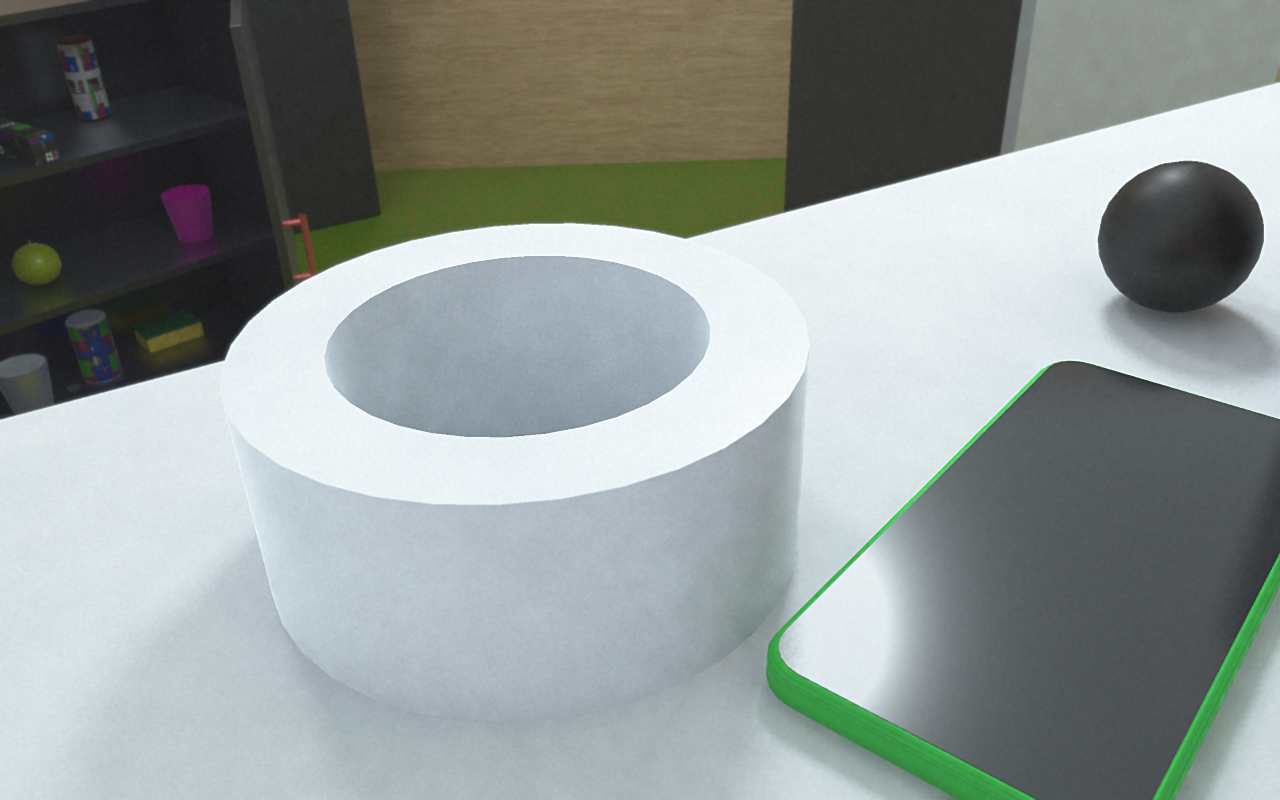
(1) camera distance: the ball at x=1180, y=236 less than pixel x=30, y=146?
Solution: Yep
(2) Given 300 cm, is pixel x=125, y=74 nearer the camera than that?
Solution: Yep
(3) Which has the larger depth value, pixel x=881, y=544 or pixel x=599, y=193?
Solution: pixel x=599, y=193
